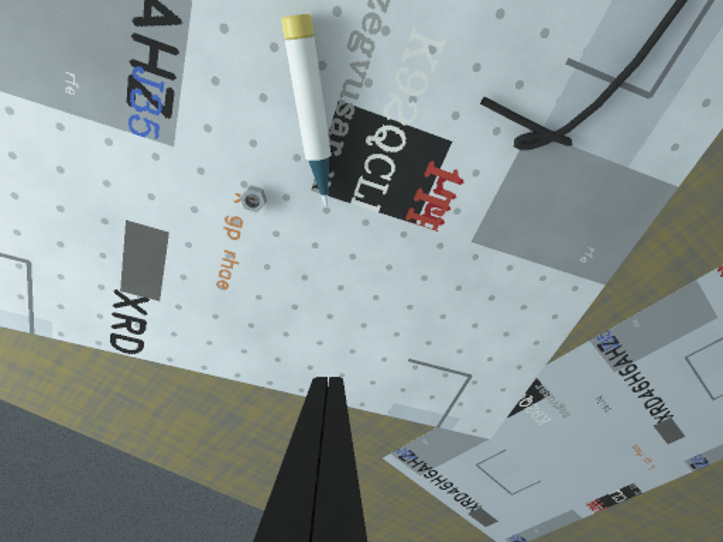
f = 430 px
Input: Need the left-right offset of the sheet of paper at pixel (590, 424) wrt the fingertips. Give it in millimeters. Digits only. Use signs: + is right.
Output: 204
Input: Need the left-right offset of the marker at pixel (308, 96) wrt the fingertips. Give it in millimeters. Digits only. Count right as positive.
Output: -16
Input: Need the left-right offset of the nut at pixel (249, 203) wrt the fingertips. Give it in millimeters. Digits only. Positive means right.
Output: -56
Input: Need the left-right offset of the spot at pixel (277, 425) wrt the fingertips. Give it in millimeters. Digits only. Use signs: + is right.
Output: -60
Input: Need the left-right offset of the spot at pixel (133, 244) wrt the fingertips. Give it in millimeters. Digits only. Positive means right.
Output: -133
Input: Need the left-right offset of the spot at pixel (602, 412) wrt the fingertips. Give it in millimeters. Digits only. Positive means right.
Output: 210
